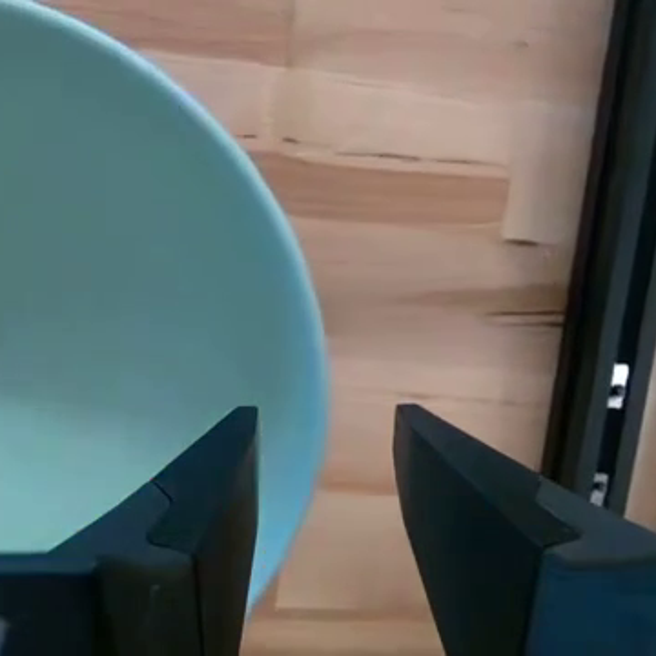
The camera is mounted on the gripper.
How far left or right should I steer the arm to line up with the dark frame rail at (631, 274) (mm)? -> 102 millimetres to the right
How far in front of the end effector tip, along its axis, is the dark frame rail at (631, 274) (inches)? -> roughly 3.4 inches
